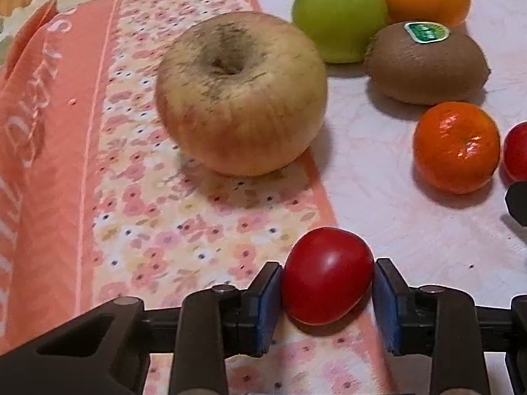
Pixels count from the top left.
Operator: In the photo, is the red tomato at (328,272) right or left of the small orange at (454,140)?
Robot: left
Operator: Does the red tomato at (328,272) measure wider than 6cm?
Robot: no
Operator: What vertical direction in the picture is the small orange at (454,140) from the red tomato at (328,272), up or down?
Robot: up
